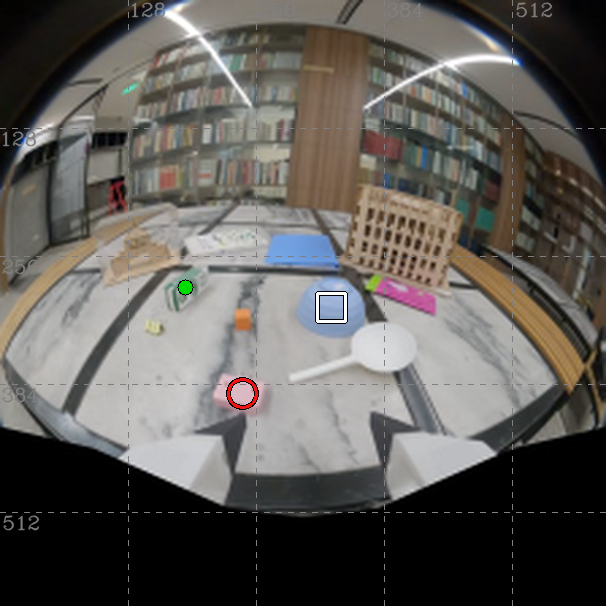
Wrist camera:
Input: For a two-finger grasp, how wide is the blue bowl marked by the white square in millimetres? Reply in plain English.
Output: The physical width of the blue bowl marked by the white square comes out to 129 millimetres.
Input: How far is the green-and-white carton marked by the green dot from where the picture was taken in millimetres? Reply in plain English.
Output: The distance from the camera to the green-and-white carton marked by the green dot comes out to 469 millimetres.
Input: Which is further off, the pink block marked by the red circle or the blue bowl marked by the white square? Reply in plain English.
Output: Between the pink block marked by the red circle and the blue bowl marked by the white square, the more distant from the lens is the blue bowl.
